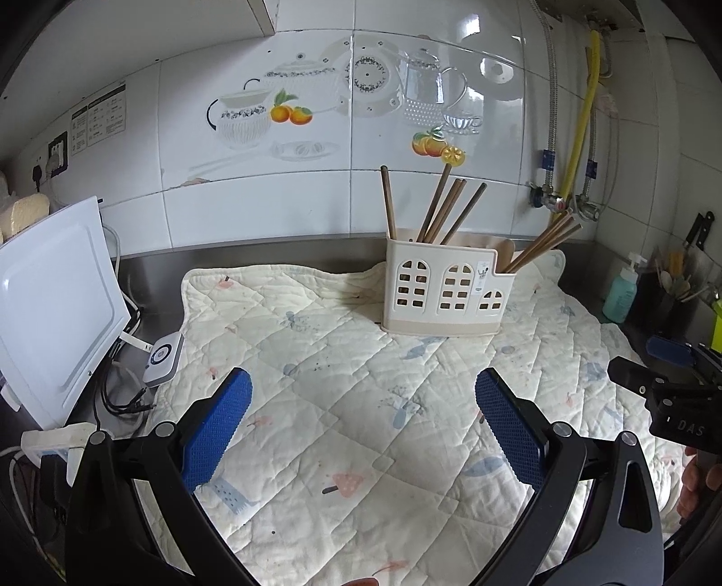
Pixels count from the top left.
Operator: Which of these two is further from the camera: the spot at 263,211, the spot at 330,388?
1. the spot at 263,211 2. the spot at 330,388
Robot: 1
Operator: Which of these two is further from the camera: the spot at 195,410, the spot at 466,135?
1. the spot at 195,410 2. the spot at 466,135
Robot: 2
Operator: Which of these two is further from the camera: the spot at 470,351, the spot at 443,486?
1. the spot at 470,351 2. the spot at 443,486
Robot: 1
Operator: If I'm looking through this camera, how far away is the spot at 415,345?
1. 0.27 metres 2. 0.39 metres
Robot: 2
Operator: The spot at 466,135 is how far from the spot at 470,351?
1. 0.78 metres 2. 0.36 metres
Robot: 2
